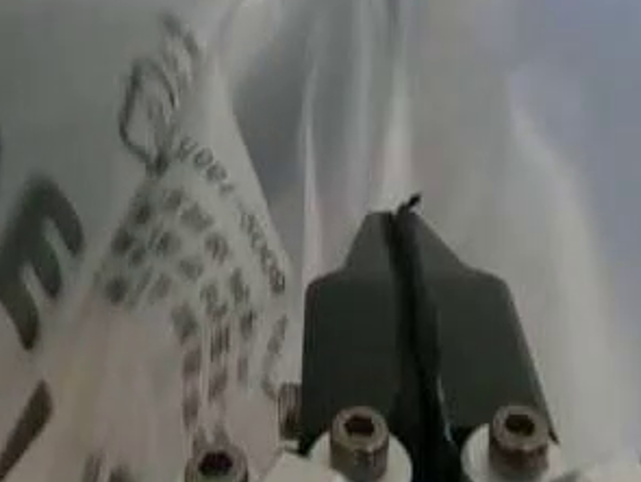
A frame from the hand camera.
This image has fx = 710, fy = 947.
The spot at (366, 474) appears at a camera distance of 8.7 cm.
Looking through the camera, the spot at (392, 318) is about 11.5 cm away.
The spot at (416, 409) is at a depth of 10.2 cm.
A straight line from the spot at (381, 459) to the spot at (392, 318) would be 2.9 cm long.
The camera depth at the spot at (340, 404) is 10.0 cm.
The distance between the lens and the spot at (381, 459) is 8.8 cm.
